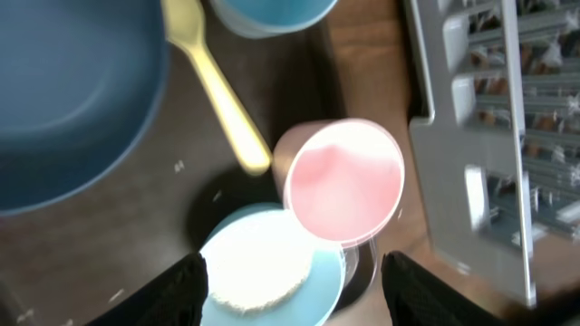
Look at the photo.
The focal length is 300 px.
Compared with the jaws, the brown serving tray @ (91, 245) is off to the left.
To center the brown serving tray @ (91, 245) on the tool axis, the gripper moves 15 cm to the left and 8 cm down.
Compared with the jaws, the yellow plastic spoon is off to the left.
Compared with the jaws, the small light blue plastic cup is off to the left.
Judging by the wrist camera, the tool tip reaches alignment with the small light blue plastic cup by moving up.
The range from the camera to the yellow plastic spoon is 23 cm.
